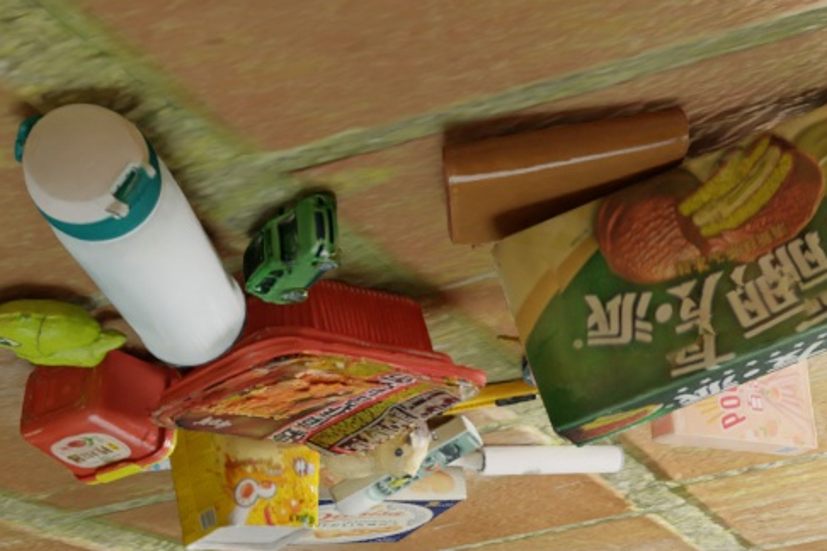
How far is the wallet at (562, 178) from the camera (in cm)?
86.1
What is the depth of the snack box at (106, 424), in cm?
107.7
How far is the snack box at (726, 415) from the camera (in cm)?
120.4
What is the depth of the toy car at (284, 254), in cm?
89.3
